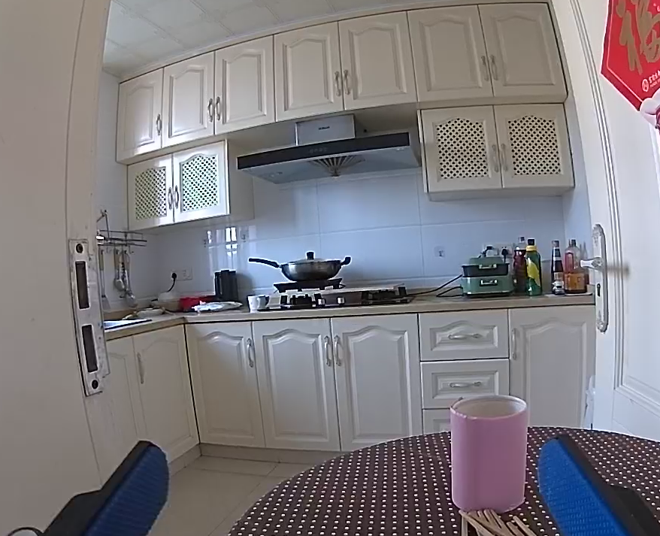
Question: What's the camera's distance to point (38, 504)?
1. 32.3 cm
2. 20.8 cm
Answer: 1

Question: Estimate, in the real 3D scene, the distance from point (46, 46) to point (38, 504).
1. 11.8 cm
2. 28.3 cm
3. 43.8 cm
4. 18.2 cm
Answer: 3

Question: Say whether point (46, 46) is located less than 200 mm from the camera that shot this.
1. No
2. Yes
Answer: 1

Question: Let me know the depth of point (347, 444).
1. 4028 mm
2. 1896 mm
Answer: 2

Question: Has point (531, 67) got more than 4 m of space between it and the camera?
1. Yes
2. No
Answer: 2

